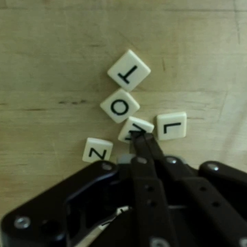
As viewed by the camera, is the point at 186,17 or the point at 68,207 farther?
the point at 186,17

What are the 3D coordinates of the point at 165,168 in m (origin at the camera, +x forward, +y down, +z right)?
(0.125, 0.022, 0.020)

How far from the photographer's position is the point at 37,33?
0.13 metres

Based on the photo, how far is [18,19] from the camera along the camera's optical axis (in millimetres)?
129

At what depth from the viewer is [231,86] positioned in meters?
0.17

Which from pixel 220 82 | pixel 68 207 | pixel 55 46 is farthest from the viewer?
pixel 220 82

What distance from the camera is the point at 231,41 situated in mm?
150

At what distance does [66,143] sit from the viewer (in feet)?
0.57

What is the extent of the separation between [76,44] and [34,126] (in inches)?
2.44

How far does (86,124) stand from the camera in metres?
0.17

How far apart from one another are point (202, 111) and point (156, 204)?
9.9 centimetres

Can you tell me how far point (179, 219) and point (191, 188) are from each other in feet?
0.05

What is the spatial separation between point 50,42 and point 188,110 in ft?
0.32

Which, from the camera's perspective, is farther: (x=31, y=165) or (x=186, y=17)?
(x=31, y=165)

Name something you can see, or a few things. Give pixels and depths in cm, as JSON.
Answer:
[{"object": "partly covered cream tile", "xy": [135, 127], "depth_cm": 16.7}]

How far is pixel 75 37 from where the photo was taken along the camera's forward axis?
13.8 cm

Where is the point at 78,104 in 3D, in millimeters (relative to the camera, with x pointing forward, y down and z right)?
(159, -12, -29)

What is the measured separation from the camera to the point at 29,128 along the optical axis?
0.16m
